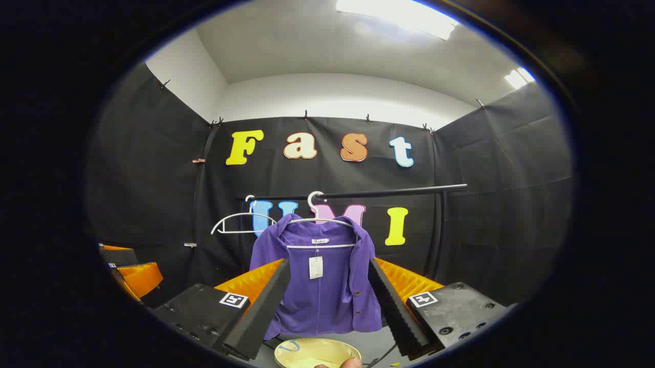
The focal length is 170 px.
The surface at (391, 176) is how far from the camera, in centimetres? The surface at (391, 176) sits 109.8 cm from the camera.
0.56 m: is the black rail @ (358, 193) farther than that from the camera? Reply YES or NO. NO
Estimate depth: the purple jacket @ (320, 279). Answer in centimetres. Seen from the camera, the purple jacket @ (320, 279) lies at a depth of 47.7 cm.
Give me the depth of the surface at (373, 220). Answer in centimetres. From where the picture was taken, the surface at (373, 220) is about 102.3 cm away.
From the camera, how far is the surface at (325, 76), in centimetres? The surface at (325, 76) lies at roughly 166.2 cm from the camera.
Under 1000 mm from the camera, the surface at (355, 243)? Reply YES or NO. YES
